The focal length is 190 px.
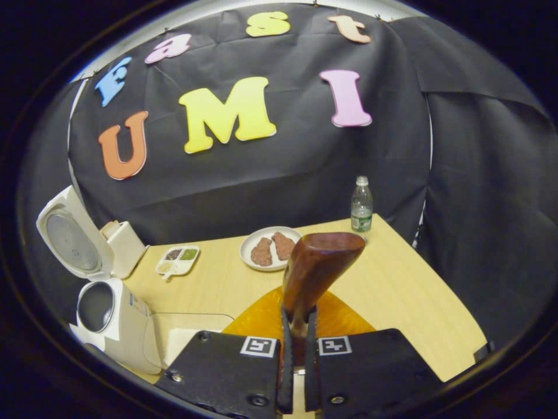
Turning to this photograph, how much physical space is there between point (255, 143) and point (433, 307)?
780mm

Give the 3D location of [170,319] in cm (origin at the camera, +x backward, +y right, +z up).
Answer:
(-33.7, -29.0, -31.5)

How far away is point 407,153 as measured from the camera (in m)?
0.675

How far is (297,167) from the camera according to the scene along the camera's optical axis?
0.688m

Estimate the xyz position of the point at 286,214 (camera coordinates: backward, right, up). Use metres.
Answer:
(-0.758, 0.029, -0.023)

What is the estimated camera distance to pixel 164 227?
2.414 ft

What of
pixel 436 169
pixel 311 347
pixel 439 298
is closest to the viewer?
pixel 311 347

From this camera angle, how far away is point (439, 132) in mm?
542

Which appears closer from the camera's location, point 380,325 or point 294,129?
point 380,325

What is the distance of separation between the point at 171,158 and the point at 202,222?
328 millimetres

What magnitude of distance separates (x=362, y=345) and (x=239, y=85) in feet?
2.687

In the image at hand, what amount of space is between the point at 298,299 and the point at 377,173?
2.568 feet

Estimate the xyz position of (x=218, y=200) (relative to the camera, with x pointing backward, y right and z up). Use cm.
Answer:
(-71.7, -24.2, 4.1)

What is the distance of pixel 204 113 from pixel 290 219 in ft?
1.986

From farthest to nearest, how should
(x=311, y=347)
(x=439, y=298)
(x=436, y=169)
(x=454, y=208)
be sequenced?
(x=436, y=169)
(x=454, y=208)
(x=439, y=298)
(x=311, y=347)

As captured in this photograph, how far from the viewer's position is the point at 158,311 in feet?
1.198

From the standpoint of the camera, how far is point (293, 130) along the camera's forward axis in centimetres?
63.8

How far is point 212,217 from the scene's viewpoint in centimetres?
74.1

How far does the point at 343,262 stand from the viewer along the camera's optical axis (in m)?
0.073

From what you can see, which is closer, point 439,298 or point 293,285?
point 293,285

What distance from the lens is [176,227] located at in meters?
0.742

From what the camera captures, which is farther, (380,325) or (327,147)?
(327,147)

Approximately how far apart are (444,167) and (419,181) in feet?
0.561
